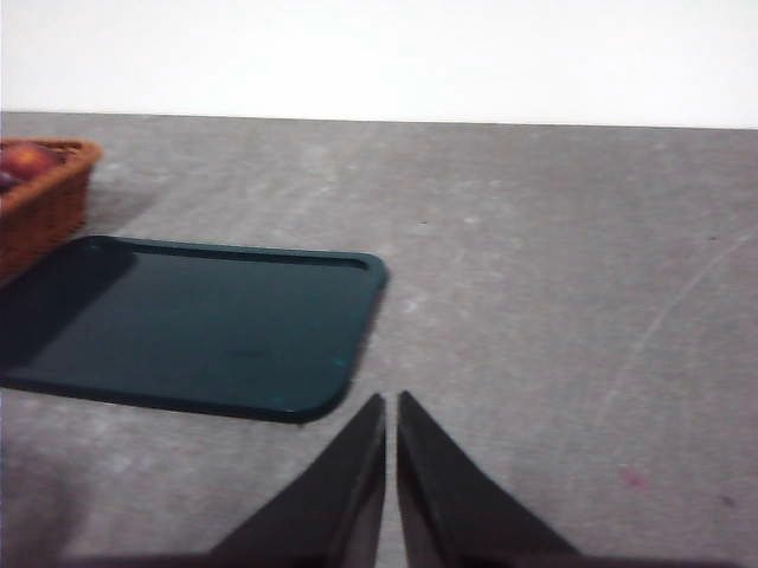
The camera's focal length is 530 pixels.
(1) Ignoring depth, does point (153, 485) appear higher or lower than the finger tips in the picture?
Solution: Lower.
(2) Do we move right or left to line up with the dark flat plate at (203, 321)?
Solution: Left.
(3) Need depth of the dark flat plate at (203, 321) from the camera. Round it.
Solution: 0.35 m.
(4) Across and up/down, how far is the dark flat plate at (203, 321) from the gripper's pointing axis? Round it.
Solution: Left by 0.12 m, down by 0.08 m.
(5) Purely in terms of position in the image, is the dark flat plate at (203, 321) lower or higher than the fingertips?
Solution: Higher.
